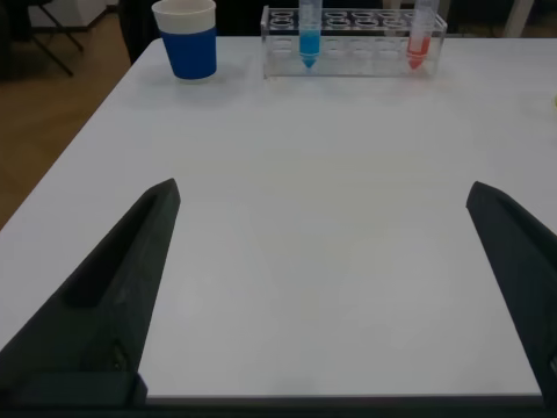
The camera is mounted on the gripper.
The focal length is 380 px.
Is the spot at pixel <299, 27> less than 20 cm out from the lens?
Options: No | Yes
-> No
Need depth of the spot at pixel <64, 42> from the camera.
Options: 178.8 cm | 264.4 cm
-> 264.4 cm
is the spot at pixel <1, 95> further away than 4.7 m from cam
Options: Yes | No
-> No
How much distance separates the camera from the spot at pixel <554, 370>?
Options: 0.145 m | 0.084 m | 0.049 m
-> 0.084 m
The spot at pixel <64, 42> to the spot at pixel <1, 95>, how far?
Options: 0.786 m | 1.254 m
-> 0.786 m
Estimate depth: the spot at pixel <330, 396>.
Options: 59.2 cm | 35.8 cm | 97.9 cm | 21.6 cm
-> 21.6 cm
